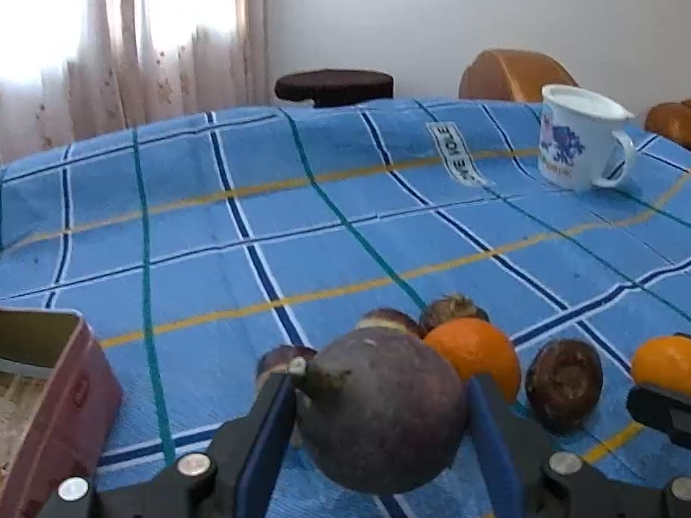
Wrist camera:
(1) If the white mug located at (583, 147) were pushed straight away from the large dark purple round fruit located at (385, 418), which way would it move from the camera's view, right or left?
a) left
b) right
Solution: b)
(2) At the same distance, could all of the large dark purple round fruit located at (385, 418) be captured in a frame sized to just contain the white mug located at (583, 147)?
a) no
b) yes
Solution: b)
(3) If you slide a sheet of paper down over the printed photo from its top edge, which of the large dark purple round fruit located at (385, 418) or the white mug located at (583, 147) gets hidden first?
a) the white mug
b) the large dark purple round fruit
Solution: a)
(4) If a grayscale depth render shows close things white and distant things black, which would be whiter, the white mug located at (583, 147) or the large dark purple round fruit located at (385, 418)?
a) the large dark purple round fruit
b) the white mug
Solution: a)
(5) If held right in front of the wrist camera, which would block more of the view, the large dark purple round fruit located at (385, 418) or the white mug located at (583, 147)?
a) the large dark purple round fruit
b) the white mug
Solution: b)
(6) Picture a shutter sliding down over the image from the top. Which gets covered first: the large dark purple round fruit located at (385, 418) or the white mug located at (583, 147)?
a) the white mug
b) the large dark purple round fruit
Solution: a)
